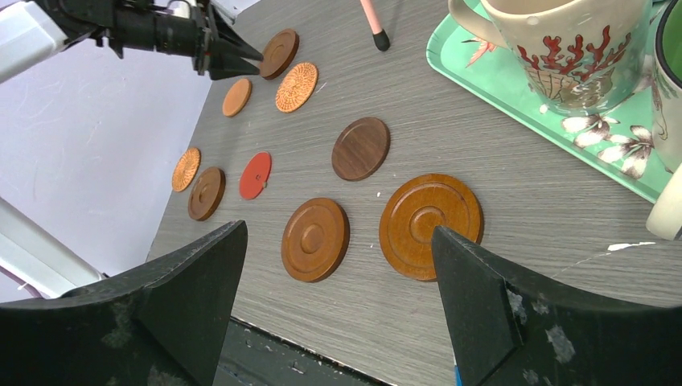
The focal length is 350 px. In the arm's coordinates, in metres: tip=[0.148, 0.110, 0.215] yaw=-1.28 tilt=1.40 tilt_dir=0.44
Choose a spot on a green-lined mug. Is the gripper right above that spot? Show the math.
Green-lined mug: at (663, 223)
Spot straight below the gripper: (496, 299)
Offset right in the picture ~ 0.115 m
Offset up in the picture ~ 0.017 m
Picture right, in the arm's axes = (cos(yaw), sin(yaw)) = (cos(-1.28), sin(-1.28)) = (0.287, -0.958)
Picture up, in the arm's axes = (-sin(yaw), cos(yaw)) = (0.958, 0.287)
Move = offset right * picture right + offset up * picture up = 0.115 * (0.287, -0.958) + 0.017 * (0.958, 0.287) = (0.049, -0.105) m
Target = tip + move = (0.148, 0.110) + (0.049, -0.105) = (0.197, 0.005) m
Length of the move = sqrt(0.049**2 + (-0.105)**2) = 0.116 m
Lined up (within 0.02 m)? 0.116 >= 0.02, so no
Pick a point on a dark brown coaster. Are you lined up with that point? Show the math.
Dark brown coaster: at (363, 142)
Spot straight below the gripper: (496, 299)
Offset right in the picture ~ -0.127 m
Offset up in the picture ~ 0.208 m
Picture right, in the arm's axes = (cos(yaw), sin(yaw)) = (cos(-1.28), sin(-1.28)) = (0.287, -0.958)
Picture up, in the arm's axes = (-sin(yaw), cos(yaw)) = (0.958, 0.287)
Move = offset right * picture right + offset up * picture up = -0.127 * (0.287, -0.958) + 0.208 * (0.958, 0.287) = (0.163, 0.181) m
Target = tip + move = (0.148, 0.110) + (0.163, 0.181) = (0.311, 0.291) m
Length of the move = sqrt(0.163**2 + 0.181**2) = 0.244 m
Lined up (within 0.02 m)? 0.244 >= 0.02, so no
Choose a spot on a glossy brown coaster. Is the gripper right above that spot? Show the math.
Glossy brown coaster: at (434, 201)
Spot straight below the gripper: (496, 299)
Offset right in the picture ~ -0.040 m
Offset up in the picture ~ 0.100 m
Picture right, in the arm's axes = (cos(yaw), sin(yaw)) = (cos(-1.28), sin(-1.28)) = (0.287, -0.958)
Picture up, in the arm's axes = (-sin(yaw), cos(yaw)) = (0.958, 0.287)
Move = offset right * picture right + offset up * picture up = -0.040 * (0.287, -0.958) + 0.100 * (0.958, 0.287) = (0.084, 0.067) m
Target = tip + move = (0.148, 0.110) + (0.084, 0.067) = (0.232, 0.177) m
Length of the move = sqrt(0.084**2 + 0.067**2) = 0.107 m
Lined up (within 0.02 m)? 0.107 >= 0.02, so no
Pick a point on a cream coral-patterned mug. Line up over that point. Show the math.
Cream coral-patterned mug: at (576, 39)
Spot straight below the gripper: (496, 299)
Offset right in the picture ~ 0.108 m
Offset up in the picture ~ 0.128 m
Picture right, in the arm's axes = (cos(yaw), sin(yaw)) = (cos(-1.28), sin(-1.28)) = (0.287, -0.958)
Picture up, in the arm's axes = (-sin(yaw), cos(yaw)) = (0.958, 0.287)
Move = offset right * picture right + offset up * picture up = 0.108 * (0.287, -0.958) + 0.128 * (0.958, 0.287) = (0.154, -0.067) m
Target = tip + move = (0.148, 0.110) + (0.154, -0.067) = (0.302, 0.043) m
Length of the move = sqrt(0.154**2 + (-0.067)**2) = 0.168 m
Lined up already (within 0.02 m)? 0.168 >= 0.02, so no
